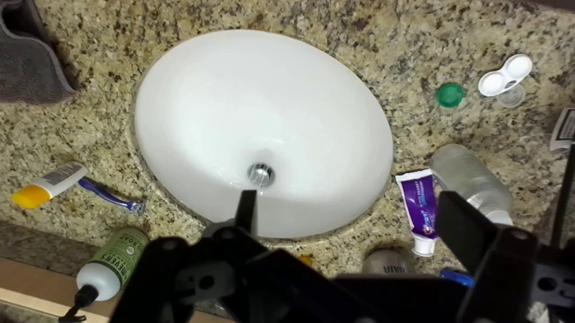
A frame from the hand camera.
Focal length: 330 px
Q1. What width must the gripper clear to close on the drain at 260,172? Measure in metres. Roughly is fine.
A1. That'd be about 0.04m.

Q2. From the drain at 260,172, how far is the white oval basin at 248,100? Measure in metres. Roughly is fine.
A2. About 0.12m.

